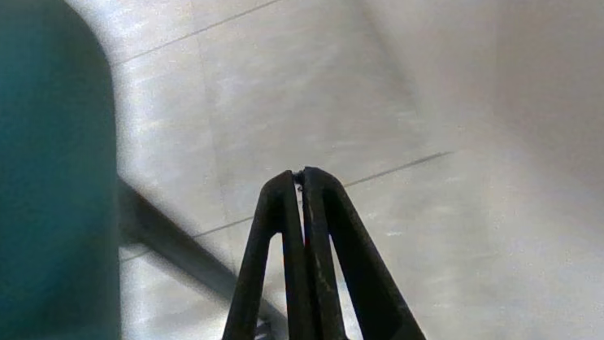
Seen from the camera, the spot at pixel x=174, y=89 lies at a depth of 1.166 m.
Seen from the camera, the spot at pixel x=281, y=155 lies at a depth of 0.964 m.
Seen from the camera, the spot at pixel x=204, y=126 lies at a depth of 1.065 m.
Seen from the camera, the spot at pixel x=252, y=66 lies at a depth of 1.140 m.
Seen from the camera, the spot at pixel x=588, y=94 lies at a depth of 0.339 m.
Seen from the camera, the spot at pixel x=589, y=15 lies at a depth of 0.312 m.
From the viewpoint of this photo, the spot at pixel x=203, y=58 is 1.202 m away.
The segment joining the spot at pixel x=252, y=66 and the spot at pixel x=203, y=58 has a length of 0.137 m.
